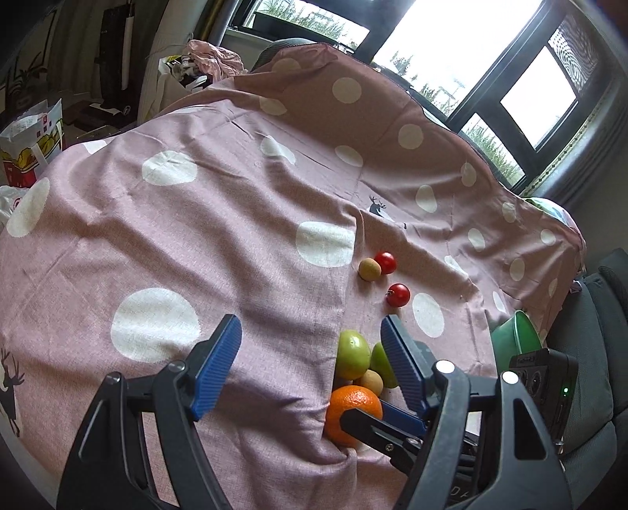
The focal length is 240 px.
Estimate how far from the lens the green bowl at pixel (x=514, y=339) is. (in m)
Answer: 0.243m
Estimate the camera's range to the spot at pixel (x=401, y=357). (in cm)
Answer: 8.6cm
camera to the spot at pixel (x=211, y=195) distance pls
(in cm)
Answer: 23.1cm
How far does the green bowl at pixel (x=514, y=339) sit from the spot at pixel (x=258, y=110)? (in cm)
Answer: 59.7cm
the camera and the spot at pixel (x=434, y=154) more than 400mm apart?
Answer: yep
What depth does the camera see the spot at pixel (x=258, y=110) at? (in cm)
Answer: 40.6cm
